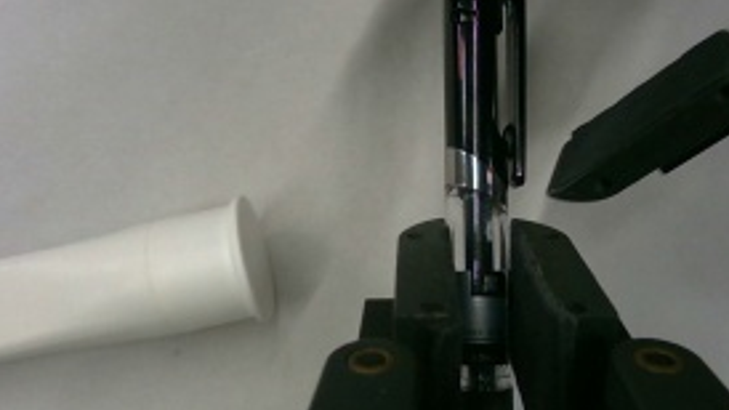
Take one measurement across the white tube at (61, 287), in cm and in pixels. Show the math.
Real span ≈ 2.0 cm
Endpoints: (54, 250), (72, 346)
Span in pixels = √((72 − 54)² + (346 − 250)²) = 98 px
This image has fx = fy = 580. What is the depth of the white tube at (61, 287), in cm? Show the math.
Depth = focal length × real span / span in pixels = 580 × 2.0 / 98 = 11.8 cm
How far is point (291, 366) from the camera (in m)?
0.14
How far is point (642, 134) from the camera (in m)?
0.11
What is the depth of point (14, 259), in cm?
11.5
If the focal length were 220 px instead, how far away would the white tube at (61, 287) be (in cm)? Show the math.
Depth = focal length × real span / span in pixels = 220 × 2.0 / 98 = 4.5 cm
